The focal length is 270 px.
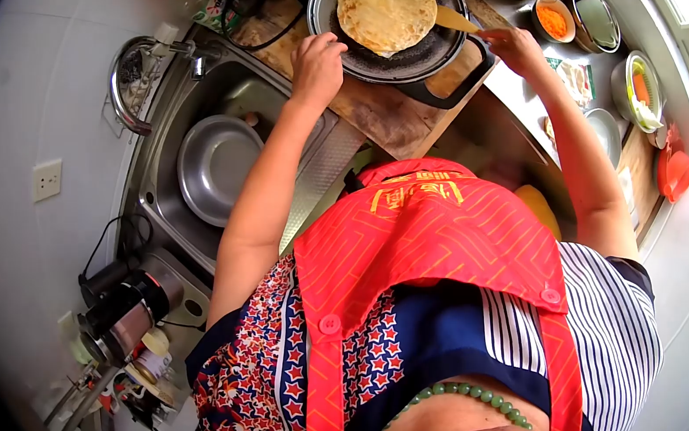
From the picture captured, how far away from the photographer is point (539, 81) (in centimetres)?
27.4

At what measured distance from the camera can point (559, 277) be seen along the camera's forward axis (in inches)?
6.26

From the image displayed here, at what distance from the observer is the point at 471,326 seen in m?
0.15

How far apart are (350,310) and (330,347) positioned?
0.107 feet

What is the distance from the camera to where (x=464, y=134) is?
4.140 ft

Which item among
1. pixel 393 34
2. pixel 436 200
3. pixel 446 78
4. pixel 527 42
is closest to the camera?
pixel 436 200

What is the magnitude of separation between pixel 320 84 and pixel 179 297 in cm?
72.0

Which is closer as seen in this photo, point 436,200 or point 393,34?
point 436,200

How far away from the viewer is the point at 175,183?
2.488 feet

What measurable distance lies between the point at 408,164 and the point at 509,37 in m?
0.28

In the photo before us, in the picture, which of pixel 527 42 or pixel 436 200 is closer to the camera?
pixel 436 200

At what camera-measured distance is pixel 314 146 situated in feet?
1.85

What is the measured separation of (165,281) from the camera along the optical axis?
620 mm

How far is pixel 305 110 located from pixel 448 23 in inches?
12.51

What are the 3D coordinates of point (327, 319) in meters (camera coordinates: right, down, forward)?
(-0.014, 0.077, 0.190)

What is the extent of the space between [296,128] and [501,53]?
0.34m

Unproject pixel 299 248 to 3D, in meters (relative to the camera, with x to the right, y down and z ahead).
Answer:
(-0.046, 0.034, 0.269)

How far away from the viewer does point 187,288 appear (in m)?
0.67

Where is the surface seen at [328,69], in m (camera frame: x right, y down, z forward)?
(-0.026, -0.207, 0.346)

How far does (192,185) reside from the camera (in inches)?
30.32

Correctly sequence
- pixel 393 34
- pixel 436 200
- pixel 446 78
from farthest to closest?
pixel 446 78 → pixel 393 34 → pixel 436 200

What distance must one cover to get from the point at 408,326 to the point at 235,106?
2.634 feet
